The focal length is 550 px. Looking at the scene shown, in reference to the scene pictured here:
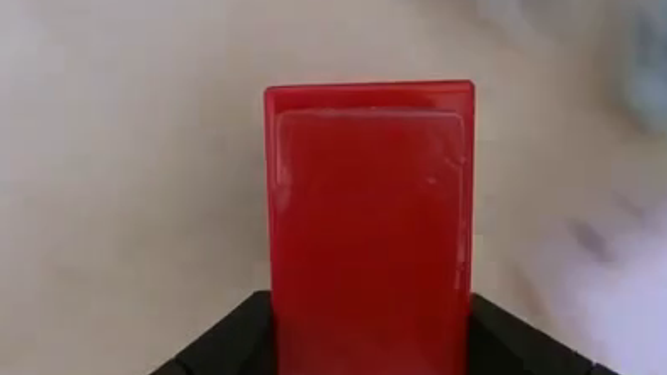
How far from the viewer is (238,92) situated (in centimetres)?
12.8

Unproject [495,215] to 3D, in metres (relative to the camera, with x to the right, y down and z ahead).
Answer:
(0.042, 0.008, 0.145)

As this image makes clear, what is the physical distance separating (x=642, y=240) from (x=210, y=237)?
0.354ft

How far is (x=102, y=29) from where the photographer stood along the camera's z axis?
12.1 cm

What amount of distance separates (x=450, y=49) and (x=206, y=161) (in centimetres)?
6.5

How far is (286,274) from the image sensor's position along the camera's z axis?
0.092 meters

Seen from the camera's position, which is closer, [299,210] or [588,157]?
[299,210]

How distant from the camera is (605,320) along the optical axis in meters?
0.127

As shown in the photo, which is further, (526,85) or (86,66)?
(526,85)

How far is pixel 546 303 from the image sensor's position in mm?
139

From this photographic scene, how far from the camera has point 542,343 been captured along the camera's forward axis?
82 mm

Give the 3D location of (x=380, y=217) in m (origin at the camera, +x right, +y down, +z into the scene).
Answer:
(0.008, 0.005, 0.090)

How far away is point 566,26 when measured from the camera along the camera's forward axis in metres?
0.142

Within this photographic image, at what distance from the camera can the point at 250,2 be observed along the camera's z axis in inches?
4.99

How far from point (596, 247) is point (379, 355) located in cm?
8.3

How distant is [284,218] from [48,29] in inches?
2.87

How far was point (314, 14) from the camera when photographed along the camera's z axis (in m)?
0.130

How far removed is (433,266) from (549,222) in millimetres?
70

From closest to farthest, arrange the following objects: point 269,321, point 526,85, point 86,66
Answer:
point 269,321, point 86,66, point 526,85

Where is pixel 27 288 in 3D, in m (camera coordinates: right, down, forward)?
(-0.072, 0.024, 0.124)

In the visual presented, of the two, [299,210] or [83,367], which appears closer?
[299,210]

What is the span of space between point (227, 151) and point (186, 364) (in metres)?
0.067

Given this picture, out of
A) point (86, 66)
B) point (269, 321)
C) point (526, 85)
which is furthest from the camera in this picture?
point (526, 85)
